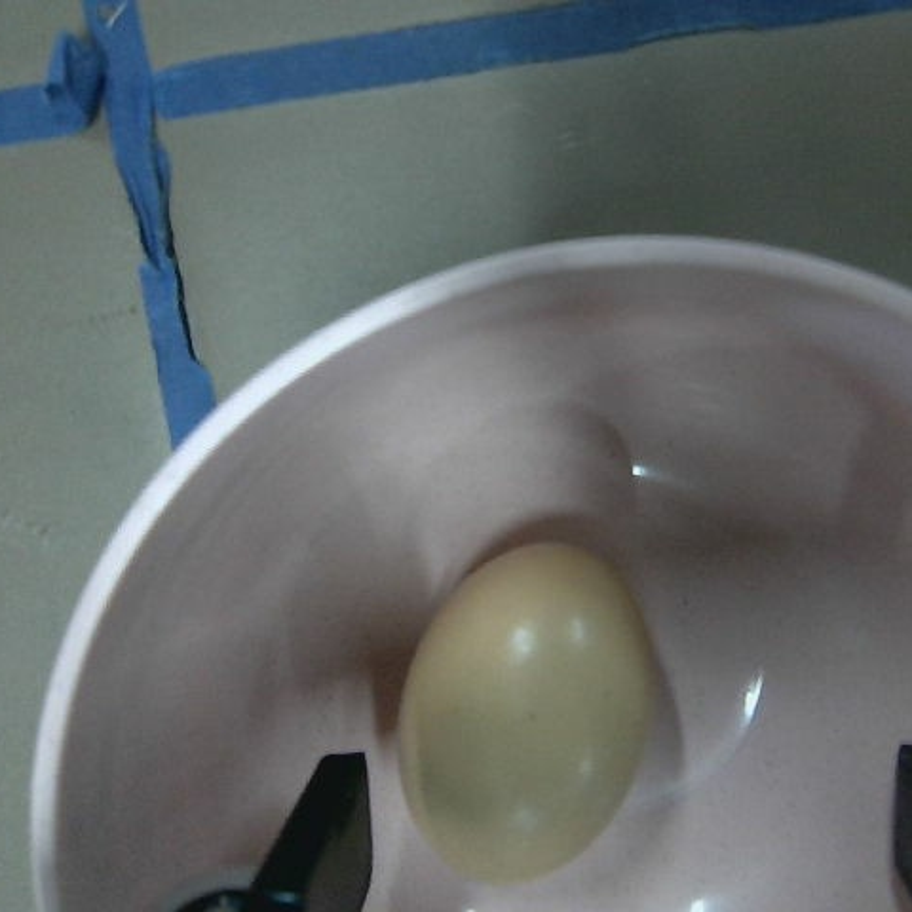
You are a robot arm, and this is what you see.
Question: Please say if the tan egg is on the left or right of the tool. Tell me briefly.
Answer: The answer is left.

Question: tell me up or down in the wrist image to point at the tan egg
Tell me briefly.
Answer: Shift up.

